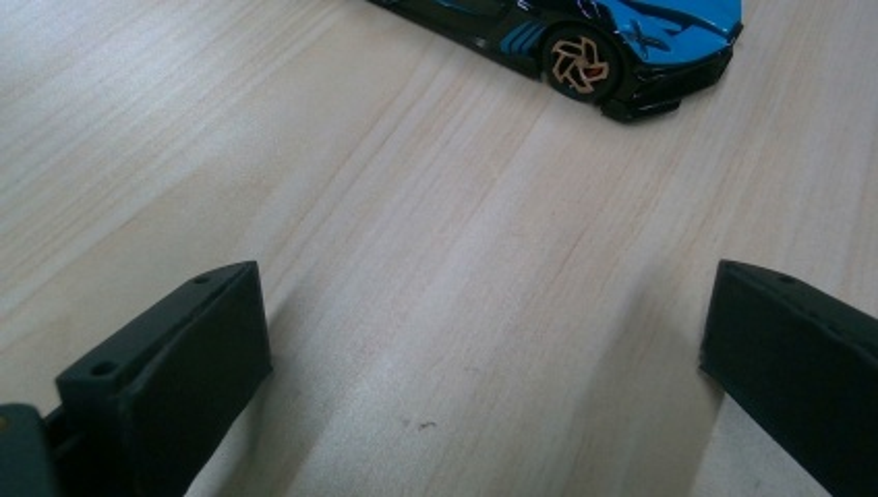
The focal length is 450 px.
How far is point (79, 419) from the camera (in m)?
0.053
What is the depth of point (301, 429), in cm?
9.2
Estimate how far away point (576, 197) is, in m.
0.117
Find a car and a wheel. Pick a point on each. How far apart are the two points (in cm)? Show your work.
Car: at (626, 54), depth ≈ 11.3 cm
Wheel: at (580, 59), depth ≈ 12.1 cm
Gap in the image plane ≈ 0.9 cm
Depth gap = 12.1 - 11.3 = 0.8 cm
Distance = √(gap in the image plane² + depth gap²) = √(0.9² + 0.8²) = 1.2 cm
